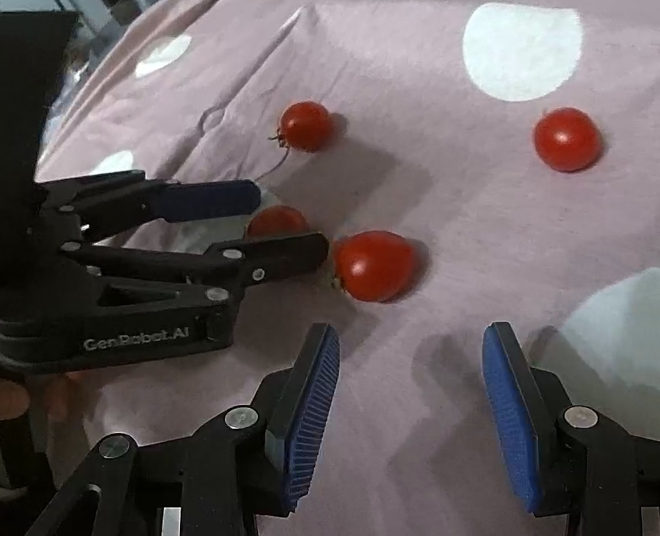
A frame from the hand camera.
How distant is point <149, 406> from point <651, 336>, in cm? Straight line: 19.8cm.
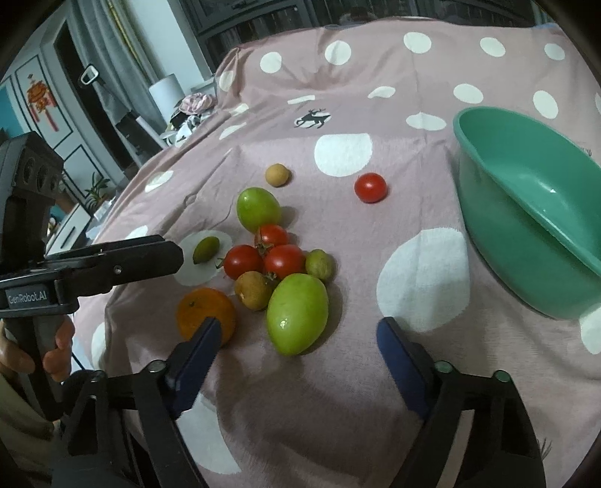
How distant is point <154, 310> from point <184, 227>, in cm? Straight line: 9.9cm.
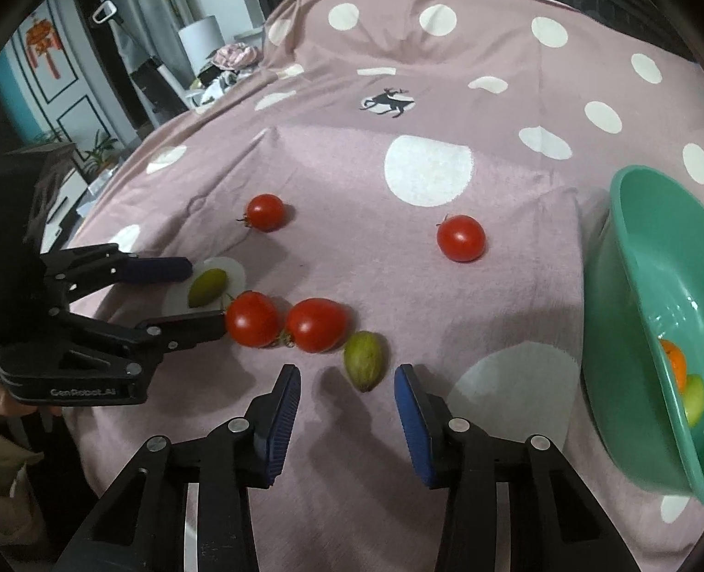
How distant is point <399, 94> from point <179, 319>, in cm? Straight line: 37.7cm.
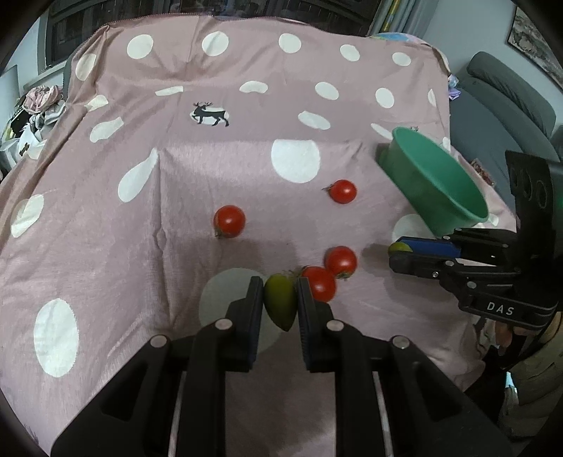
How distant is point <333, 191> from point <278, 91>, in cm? Straight line: 34.4cm.
